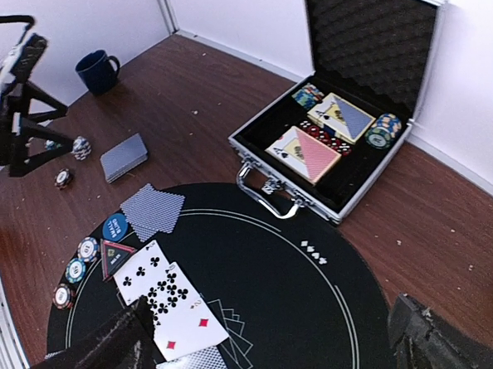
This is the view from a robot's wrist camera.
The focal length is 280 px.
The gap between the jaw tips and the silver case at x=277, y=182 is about twenty-nine centimetres.
